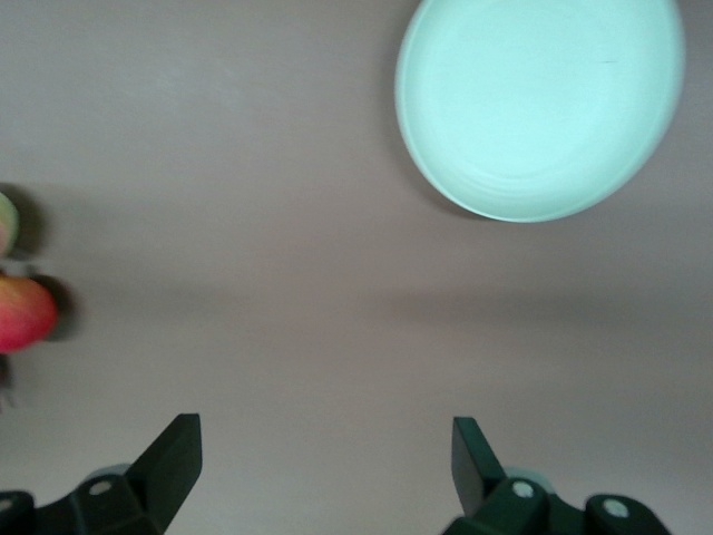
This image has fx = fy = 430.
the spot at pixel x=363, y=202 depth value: 0.418 m
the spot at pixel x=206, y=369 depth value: 0.486 m
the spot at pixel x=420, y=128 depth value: 0.381 m
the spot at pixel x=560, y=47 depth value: 0.364 m
